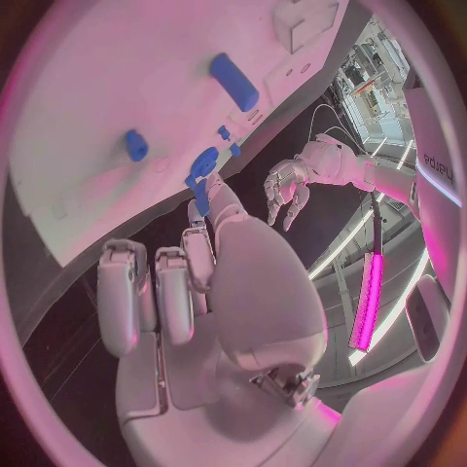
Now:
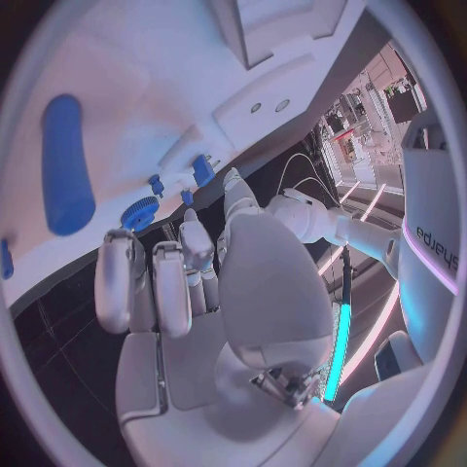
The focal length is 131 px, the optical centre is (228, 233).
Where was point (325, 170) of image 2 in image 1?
[349, 124]
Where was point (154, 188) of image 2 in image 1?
[223, 135]
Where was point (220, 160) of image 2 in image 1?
[262, 114]
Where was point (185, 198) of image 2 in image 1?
[234, 152]
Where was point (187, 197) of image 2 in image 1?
[235, 150]
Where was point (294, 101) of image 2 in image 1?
[313, 63]
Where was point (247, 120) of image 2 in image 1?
[283, 81]
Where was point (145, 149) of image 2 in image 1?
[225, 101]
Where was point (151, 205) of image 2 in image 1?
[214, 153]
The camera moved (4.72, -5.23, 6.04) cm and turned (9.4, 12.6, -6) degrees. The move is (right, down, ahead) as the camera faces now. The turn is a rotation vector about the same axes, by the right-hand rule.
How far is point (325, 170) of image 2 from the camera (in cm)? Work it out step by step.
In image 1: (349, 124)
Lens distortion: too large to triangulate
Depth: about 60.8 cm
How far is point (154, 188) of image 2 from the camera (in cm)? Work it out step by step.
In image 1: (223, 135)
Lens distortion: too large to triangulate
Depth: about 13.5 cm
